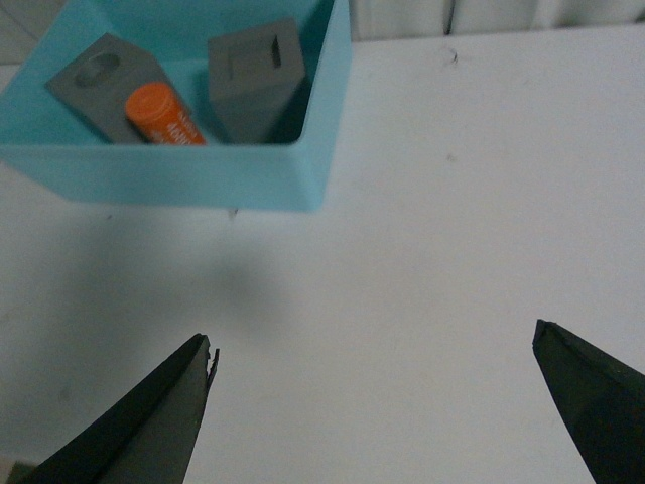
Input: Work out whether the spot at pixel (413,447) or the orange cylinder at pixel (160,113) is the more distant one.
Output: The orange cylinder at pixel (160,113), I'd say.
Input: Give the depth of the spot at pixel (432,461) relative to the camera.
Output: I'd say 27.6cm.
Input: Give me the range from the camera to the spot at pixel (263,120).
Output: Estimated at 37.8cm.
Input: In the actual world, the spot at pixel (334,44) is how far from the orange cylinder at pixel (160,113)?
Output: I'd say 16.8cm.
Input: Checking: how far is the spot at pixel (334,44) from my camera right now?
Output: 35.7cm.
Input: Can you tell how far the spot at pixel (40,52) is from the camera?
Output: I'd estimate 40.7cm.
